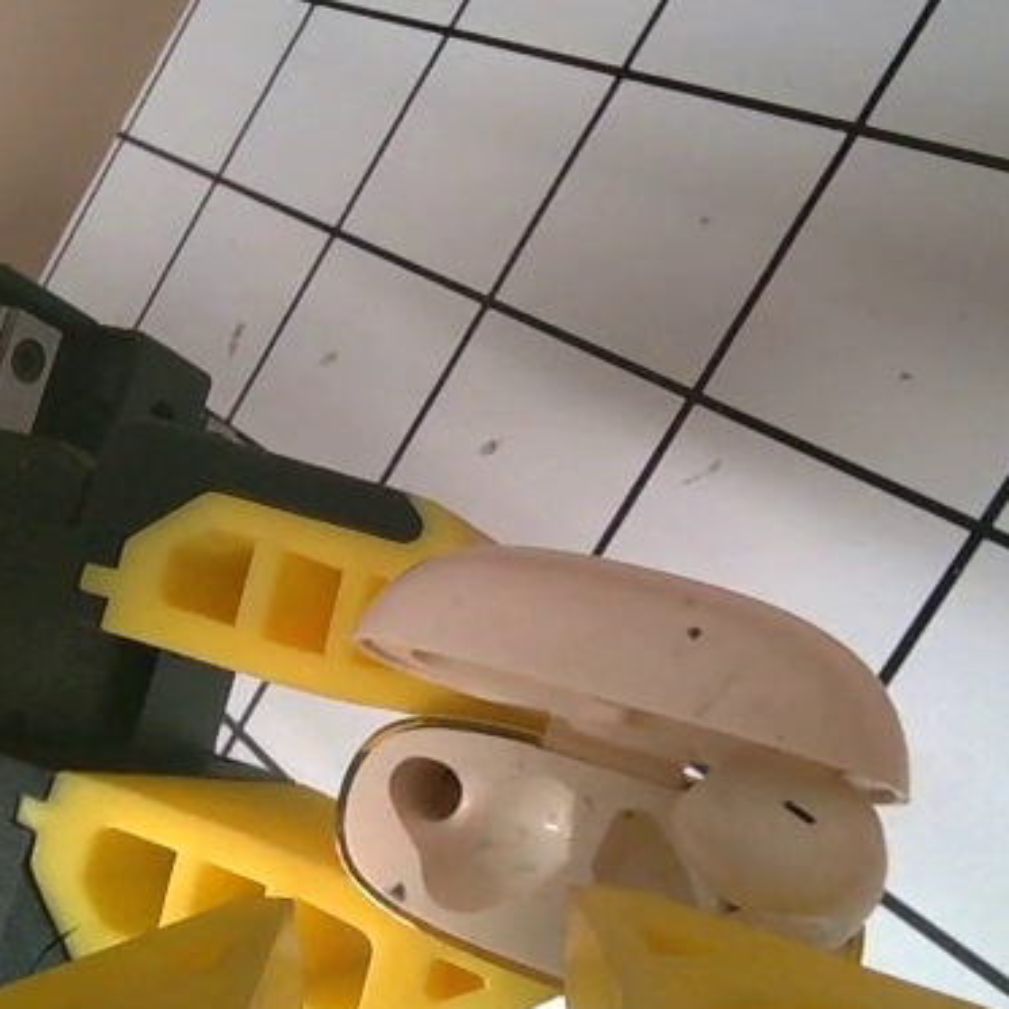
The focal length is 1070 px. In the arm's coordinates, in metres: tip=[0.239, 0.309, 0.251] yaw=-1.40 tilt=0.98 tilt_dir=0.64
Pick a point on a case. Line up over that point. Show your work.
Case: at (569, 839)
Spot straight below the gripper: (520, 948)
Error right in the image ~ 0.005 m
Error up in the image ~ 0.010 m
Image right, in the arm's axes = (cos(yaw), sin(yaw)) = (cos(-1.40), sin(-1.40)) = (0.170, -0.985)
Image up, in the arm's axes = (-sin(yaw), cos(yaw)) = (0.985, 0.170)
Move = error right * image right + error up * image up = 0.005 * (0.170, -0.985) + 0.010 * (0.985, 0.170) = (0.011, -0.003) m
Target = tip + move = (0.239, 0.309) + (0.011, -0.003) = (0.250, 0.306) m
Distance to move = sqrt(0.011**2 + (-0.003)**2) = 0.011 m
Lined up before the move (within 0.02 m)? 0.011 < 0.02, so yes
